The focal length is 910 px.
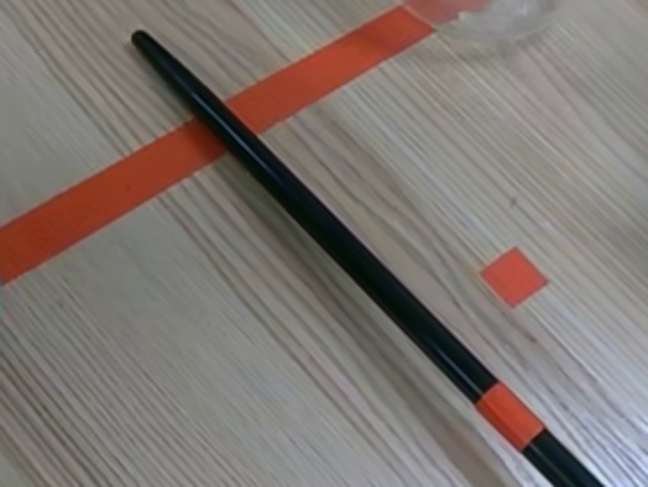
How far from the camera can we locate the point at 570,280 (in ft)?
1.099

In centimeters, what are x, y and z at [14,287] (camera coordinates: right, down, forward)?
(-10.1, 1.4, 31.5)

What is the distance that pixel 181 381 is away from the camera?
305 mm

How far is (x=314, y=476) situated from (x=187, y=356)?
5.8 centimetres

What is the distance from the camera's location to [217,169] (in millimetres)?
344

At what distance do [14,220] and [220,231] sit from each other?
0.227ft

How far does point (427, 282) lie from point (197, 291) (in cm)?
8.2

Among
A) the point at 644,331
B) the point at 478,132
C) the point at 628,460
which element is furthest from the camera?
the point at 478,132

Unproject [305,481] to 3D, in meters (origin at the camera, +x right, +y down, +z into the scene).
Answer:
(-0.005, 0.076, 0.292)

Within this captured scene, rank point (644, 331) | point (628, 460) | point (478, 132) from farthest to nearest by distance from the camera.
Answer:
point (478, 132), point (644, 331), point (628, 460)

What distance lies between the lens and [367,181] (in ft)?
1.143

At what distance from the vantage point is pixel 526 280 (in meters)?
0.334

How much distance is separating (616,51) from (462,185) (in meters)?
0.109

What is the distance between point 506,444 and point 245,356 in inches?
3.66

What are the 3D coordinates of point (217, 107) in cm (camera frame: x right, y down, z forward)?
(-3.9, -5.1, 34.6)

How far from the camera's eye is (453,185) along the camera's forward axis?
351 mm

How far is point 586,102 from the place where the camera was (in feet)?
1.237

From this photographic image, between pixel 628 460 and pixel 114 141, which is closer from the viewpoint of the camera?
pixel 628 460

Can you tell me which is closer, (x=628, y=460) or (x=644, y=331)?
(x=628, y=460)

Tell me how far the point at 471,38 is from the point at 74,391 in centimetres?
21.0

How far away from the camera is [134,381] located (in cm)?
30.3

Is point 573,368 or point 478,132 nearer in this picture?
point 573,368

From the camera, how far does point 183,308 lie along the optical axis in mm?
317
